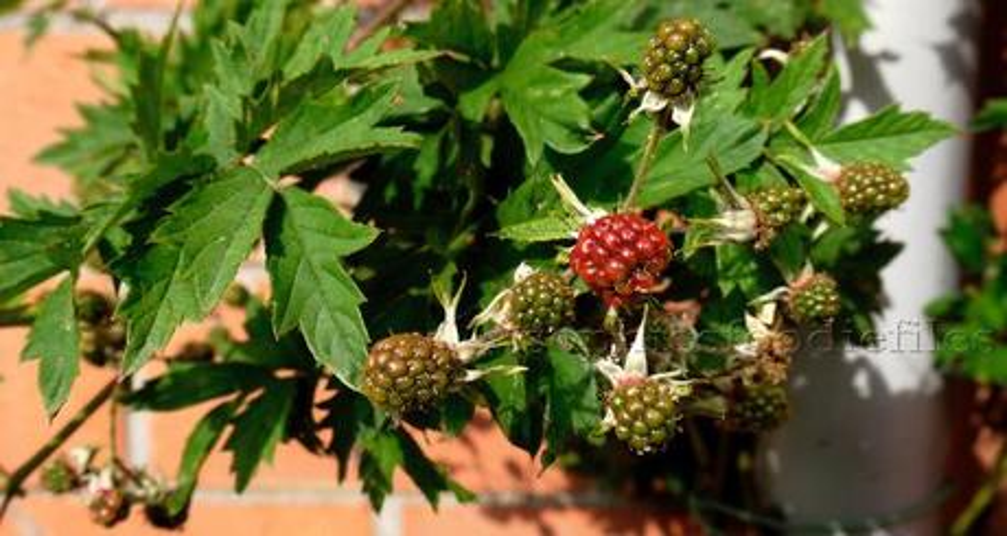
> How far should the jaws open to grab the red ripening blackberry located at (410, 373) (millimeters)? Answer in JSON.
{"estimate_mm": 16}
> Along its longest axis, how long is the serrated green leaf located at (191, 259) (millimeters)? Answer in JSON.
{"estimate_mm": 52}
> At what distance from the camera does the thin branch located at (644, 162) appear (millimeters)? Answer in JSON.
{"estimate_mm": 393}
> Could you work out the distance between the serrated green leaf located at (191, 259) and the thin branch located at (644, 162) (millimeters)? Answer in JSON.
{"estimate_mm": 102}
